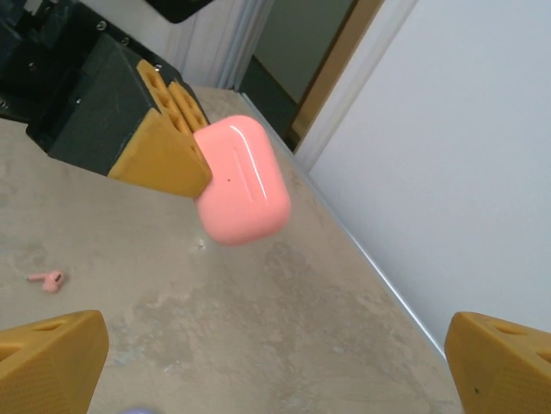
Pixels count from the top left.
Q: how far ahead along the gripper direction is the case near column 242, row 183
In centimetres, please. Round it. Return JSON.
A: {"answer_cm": 7}
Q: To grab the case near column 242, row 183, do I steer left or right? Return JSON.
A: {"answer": "left"}
